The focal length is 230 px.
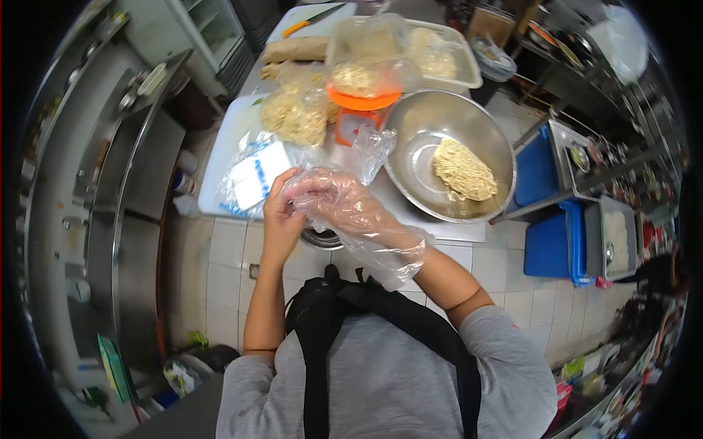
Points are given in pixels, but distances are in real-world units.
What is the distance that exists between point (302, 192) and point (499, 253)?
1.53 m

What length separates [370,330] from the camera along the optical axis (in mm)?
270

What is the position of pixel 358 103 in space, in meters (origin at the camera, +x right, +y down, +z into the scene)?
(0.006, -0.241, 0.420)

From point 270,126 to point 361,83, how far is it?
0.27m

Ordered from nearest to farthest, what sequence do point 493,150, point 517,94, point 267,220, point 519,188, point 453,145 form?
point 267,220 → point 493,150 → point 453,145 → point 519,188 → point 517,94

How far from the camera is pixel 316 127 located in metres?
0.49

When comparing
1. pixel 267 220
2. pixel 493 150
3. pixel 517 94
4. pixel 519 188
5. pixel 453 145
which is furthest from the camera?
pixel 517 94

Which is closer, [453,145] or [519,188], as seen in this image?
[453,145]

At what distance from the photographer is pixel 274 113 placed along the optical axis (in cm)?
50.2

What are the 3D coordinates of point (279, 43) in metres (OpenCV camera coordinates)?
(-0.277, -0.650, 0.601)

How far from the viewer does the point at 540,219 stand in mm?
1186

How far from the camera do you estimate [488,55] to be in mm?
1319

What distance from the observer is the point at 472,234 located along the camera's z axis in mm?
525

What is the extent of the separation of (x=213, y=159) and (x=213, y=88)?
1296mm

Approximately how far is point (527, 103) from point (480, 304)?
253.2cm

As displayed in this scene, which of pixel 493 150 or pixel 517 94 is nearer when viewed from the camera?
pixel 493 150

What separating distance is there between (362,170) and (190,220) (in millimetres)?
1596

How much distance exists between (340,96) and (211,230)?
147.4 centimetres

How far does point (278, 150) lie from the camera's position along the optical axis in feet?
1.77

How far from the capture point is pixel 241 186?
511mm

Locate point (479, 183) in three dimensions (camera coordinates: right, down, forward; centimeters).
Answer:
(28.4, -8.2, 45.5)

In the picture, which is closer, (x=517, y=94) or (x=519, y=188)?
(x=519, y=188)

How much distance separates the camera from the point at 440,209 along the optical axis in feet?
1.80
